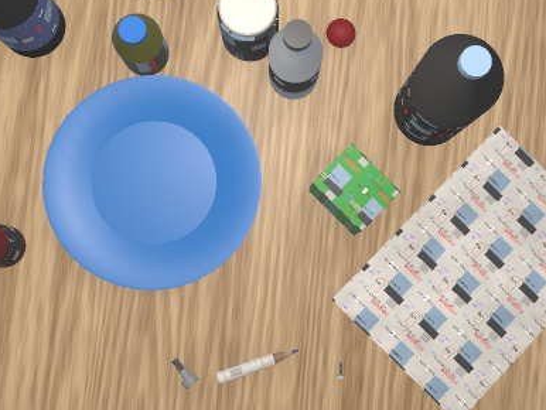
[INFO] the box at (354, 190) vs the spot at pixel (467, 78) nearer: the spot at pixel (467, 78)
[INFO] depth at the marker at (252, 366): 1.3 m
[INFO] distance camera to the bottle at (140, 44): 1.2 m
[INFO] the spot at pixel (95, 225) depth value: 1.3 m
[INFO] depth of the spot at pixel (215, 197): 1.3 m
